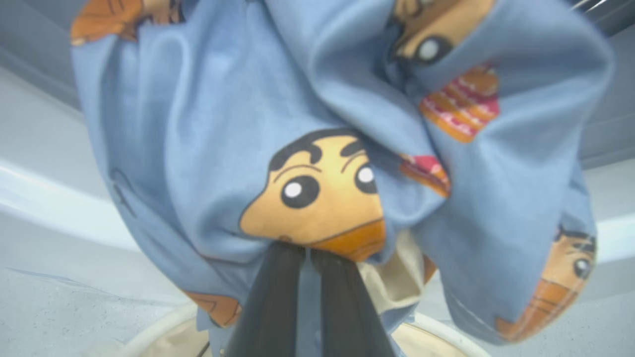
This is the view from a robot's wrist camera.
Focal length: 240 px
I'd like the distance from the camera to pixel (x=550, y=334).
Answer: 40.9 centimetres.
